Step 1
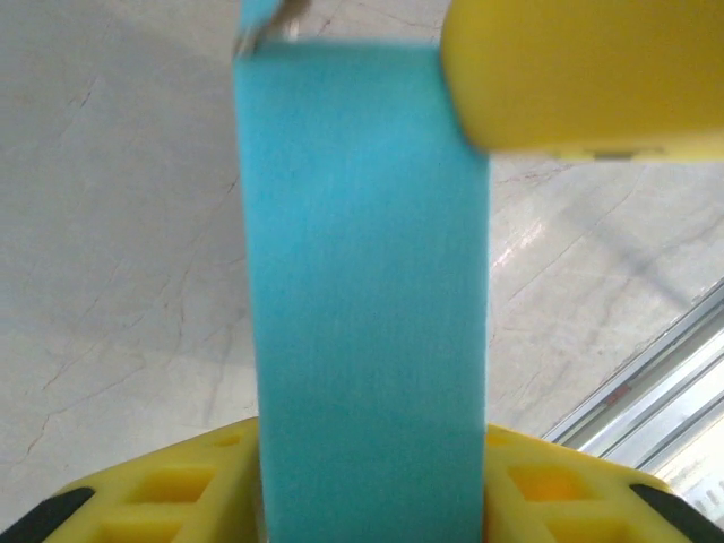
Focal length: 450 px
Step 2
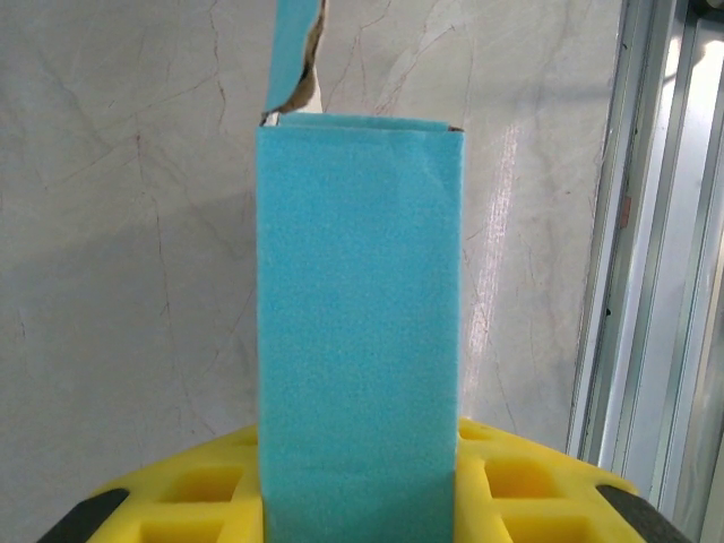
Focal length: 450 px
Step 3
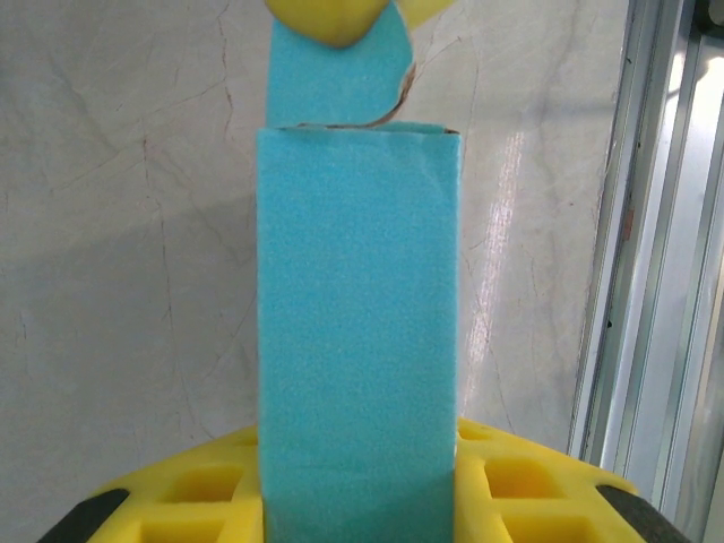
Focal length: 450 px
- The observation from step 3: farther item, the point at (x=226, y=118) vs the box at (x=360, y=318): point at (x=226, y=118)
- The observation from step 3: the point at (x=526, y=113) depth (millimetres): 274
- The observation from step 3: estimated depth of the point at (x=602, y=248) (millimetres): 282
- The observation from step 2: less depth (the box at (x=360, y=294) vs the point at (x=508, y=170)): box at (x=360, y=294)
